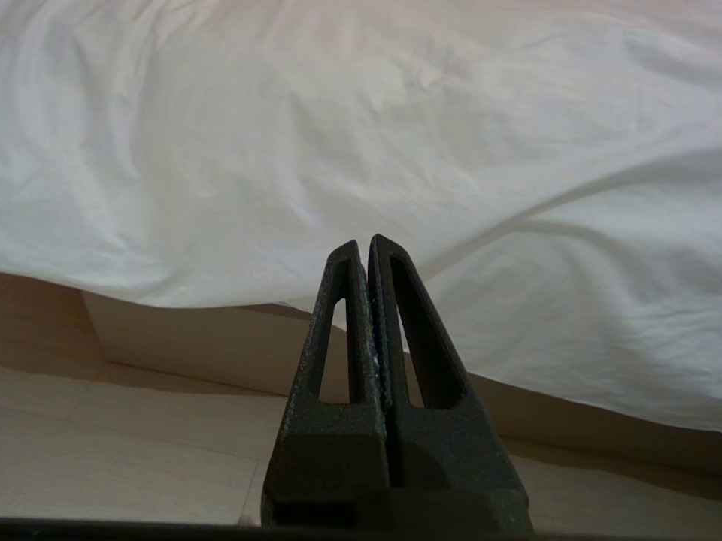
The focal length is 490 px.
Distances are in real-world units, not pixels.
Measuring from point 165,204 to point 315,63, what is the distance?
0.21m

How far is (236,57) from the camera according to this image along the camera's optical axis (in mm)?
490

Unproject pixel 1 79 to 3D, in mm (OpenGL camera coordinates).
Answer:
(-367, 196, -474)

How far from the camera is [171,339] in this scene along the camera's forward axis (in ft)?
2.72

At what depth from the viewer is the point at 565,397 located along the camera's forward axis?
583 mm

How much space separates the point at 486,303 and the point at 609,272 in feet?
0.38

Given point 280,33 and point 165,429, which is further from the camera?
point 165,429

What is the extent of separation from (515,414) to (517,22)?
0.60m

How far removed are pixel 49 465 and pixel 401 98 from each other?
30.82 inches

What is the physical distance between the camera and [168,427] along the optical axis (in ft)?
2.72

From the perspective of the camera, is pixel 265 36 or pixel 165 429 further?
pixel 165 429

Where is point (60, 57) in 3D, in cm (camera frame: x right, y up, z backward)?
(-31.5, 22.4, -49.4)

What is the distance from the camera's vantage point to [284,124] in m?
0.48

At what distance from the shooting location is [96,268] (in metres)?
0.49

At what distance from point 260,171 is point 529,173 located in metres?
0.25

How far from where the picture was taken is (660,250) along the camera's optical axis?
1.546 feet

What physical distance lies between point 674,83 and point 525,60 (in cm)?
14.2

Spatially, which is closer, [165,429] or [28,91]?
[28,91]

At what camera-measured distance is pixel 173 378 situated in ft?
2.94

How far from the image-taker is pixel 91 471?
0.76 metres

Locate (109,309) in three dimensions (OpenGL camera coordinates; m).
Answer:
(-0.425, -0.065, -0.798)
